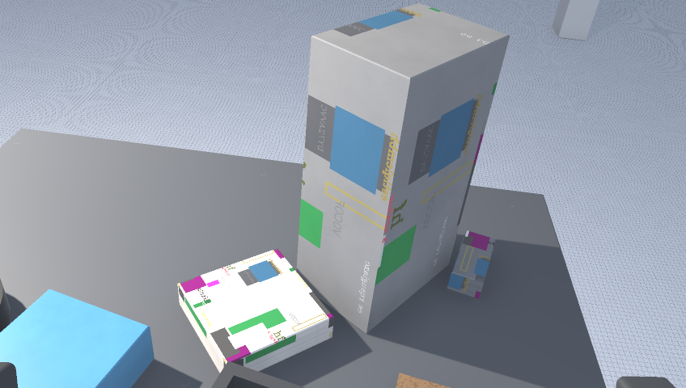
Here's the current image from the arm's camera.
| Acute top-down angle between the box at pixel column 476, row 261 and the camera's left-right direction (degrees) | 69 |
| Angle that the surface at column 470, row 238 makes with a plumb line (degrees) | 90 |
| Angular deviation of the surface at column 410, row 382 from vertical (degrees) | 90 |
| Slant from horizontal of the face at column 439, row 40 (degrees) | 0 |
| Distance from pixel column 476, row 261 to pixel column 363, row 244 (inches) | 5.5 |
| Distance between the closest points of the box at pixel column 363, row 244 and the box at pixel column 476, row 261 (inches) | 0.2 |
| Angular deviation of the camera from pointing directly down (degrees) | 54 |
